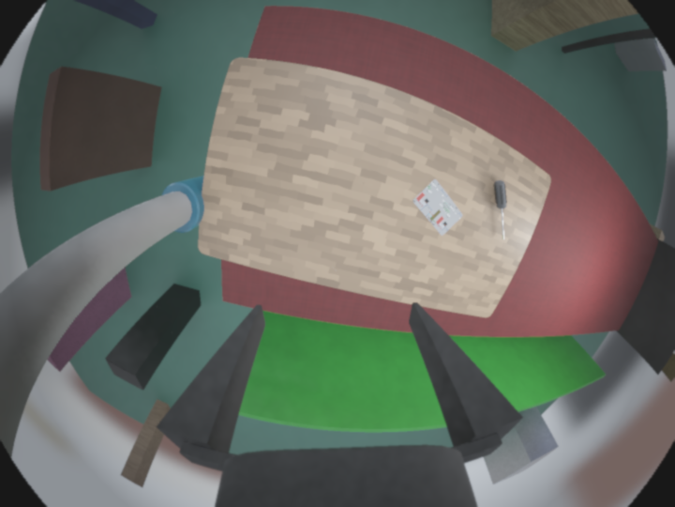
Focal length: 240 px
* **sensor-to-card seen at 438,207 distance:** 37.1 centimeters
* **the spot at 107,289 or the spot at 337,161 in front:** The spot at 337,161
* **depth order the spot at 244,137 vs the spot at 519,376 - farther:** The spot at 519,376
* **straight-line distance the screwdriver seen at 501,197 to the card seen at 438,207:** 12.3 centimeters
